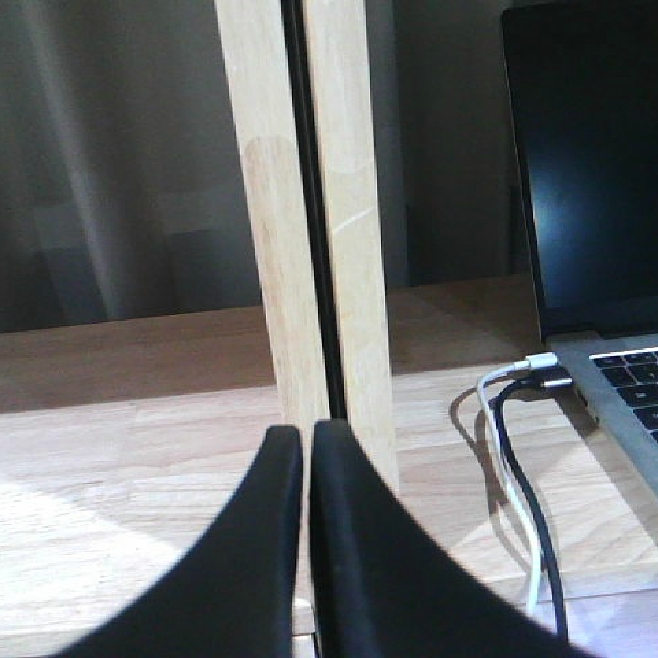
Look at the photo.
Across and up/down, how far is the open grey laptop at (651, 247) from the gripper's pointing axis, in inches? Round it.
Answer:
Right by 9 inches; down by 2 inches.
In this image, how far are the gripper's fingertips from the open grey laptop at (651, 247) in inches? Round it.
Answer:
15 inches.
